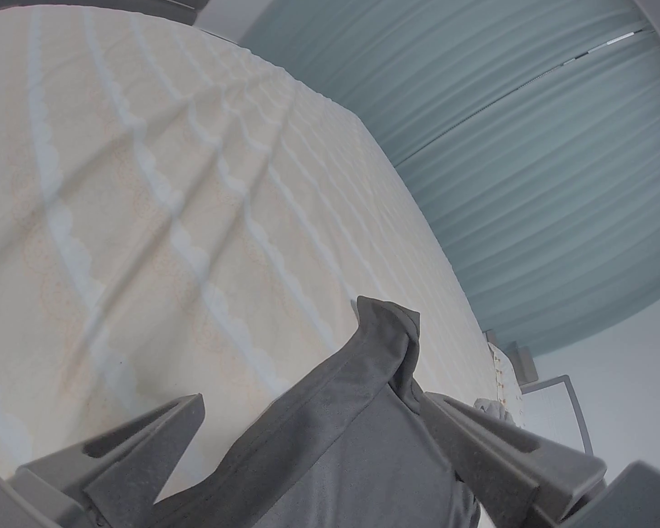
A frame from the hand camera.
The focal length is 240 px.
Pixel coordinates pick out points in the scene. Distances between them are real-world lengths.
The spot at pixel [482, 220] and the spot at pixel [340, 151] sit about 119.2 centimeters from each other.
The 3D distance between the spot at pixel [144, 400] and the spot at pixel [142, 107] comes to 23.5 centimeters.
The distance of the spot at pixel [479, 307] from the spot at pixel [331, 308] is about 164.7 centimeters.
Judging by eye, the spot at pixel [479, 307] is 148.4 centimeters from the camera.
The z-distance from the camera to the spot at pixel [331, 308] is 23.5 centimeters.
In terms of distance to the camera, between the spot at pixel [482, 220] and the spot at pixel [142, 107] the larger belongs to the spot at pixel [482, 220].
